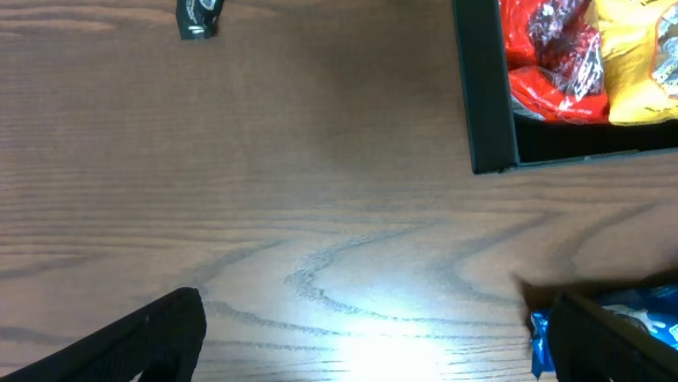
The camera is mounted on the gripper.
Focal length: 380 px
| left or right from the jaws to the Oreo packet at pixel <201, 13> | Left |
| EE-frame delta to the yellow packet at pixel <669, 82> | Right by 19.0 cm; up by 2.2 cm; forward by 17.1 cm |
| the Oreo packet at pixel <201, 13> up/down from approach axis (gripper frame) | Up by 6.0 cm |
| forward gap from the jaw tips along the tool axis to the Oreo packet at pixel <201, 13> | 23.7 cm |
